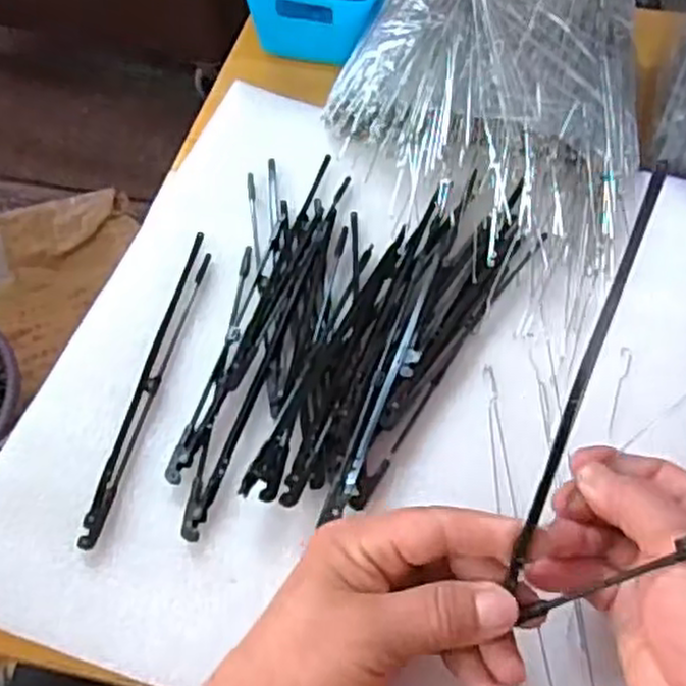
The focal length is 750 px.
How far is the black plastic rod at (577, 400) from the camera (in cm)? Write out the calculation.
Edges: (663, 161), (507, 590)
Actual size ≈ 16.8 cm
Size in the image = sqrt((663 - 507)^2 + (590 - 161)^2) = 456 px
Distance from the camera = focal length * actual size / size in the image = 750 * 16.8 / 456 = 27.6 cm
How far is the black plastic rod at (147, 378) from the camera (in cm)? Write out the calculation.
Edges: (204, 236), (79, 549)
Actual size ≈ 18.0 cm
Size in the image = sqrt((204 - 79)^2 + (549 - 236)^2) = 337 px
Distance from the camera = focal length * actual size / size in the image = 750 * 18.0 / 337 = 40.1 cm
